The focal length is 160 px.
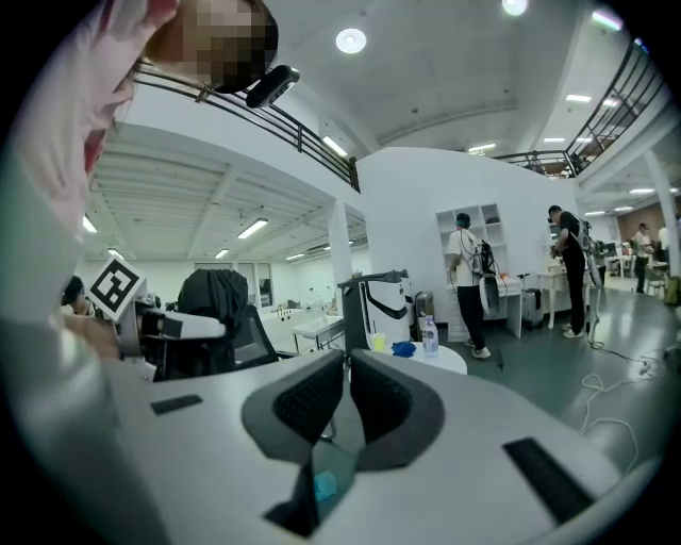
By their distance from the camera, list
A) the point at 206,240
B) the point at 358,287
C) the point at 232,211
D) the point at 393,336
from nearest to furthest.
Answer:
the point at 393,336 < the point at 358,287 < the point at 232,211 < the point at 206,240

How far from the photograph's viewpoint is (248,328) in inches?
34.43

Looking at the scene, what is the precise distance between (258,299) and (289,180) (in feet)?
18.599

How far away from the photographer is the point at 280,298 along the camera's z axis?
6233mm

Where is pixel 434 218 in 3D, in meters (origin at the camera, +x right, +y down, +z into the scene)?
(1.513, -0.899, 2.487)

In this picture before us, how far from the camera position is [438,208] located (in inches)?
96.11

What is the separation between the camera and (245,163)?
53.53 inches

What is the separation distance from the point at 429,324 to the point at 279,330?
4.167 m

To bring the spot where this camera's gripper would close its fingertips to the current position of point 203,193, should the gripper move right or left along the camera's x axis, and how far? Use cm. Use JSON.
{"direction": "left", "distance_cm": 218.9}

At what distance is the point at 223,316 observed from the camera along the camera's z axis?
6.85 inches

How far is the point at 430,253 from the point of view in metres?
2.540

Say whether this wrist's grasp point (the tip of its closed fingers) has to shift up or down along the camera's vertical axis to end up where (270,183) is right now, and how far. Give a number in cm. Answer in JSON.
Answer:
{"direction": "up", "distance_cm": 139.2}

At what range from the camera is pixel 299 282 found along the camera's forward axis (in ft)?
22.616

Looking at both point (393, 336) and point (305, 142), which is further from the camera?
point (305, 142)

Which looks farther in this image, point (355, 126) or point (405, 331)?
point (355, 126)

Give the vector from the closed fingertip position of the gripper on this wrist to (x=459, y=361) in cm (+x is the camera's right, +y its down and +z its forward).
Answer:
(49.3, 33.6, 44.9)

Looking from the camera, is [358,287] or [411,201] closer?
[358,287]

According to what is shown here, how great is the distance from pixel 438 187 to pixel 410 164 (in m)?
0.772

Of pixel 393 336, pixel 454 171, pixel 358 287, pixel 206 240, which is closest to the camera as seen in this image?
pixel 393 336

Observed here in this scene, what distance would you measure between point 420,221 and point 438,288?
1196 millimetres

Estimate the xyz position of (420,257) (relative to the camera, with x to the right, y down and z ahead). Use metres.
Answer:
(1.289, -0.245, 2.634)

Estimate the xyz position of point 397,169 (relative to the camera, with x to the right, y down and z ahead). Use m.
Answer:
(1.020, -2.026, 2.827)

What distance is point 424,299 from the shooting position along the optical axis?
2.002m

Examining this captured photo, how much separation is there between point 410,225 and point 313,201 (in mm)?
1878

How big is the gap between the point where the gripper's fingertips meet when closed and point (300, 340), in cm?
353.3

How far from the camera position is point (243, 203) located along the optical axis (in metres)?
2.514

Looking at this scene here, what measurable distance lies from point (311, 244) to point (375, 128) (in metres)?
4.823
